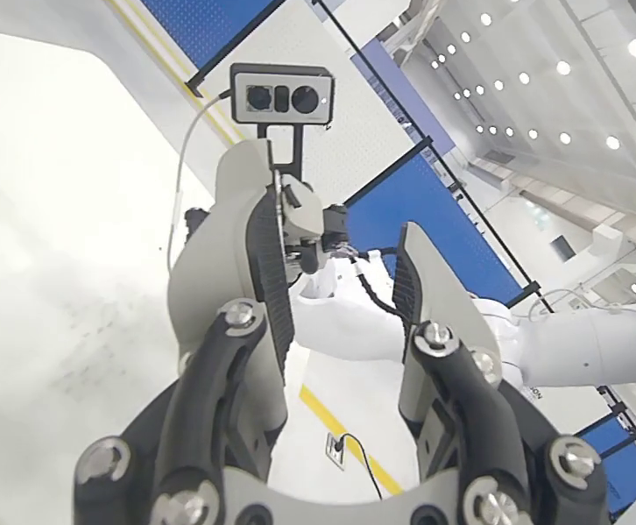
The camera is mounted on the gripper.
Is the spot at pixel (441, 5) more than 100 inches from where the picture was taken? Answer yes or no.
Yes.

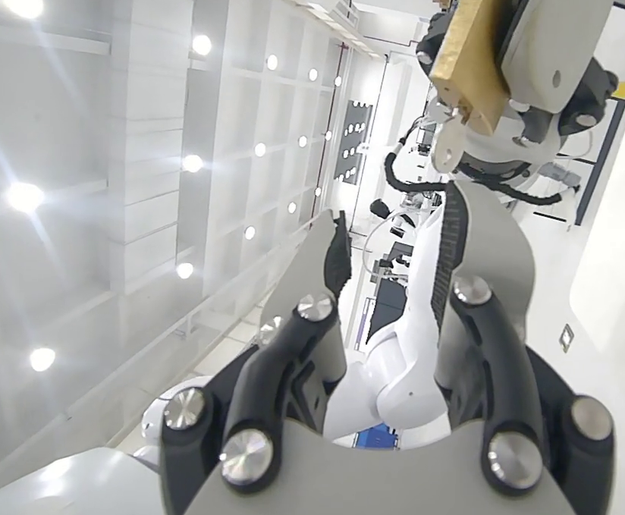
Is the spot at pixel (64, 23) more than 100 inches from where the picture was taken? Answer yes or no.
Yes.

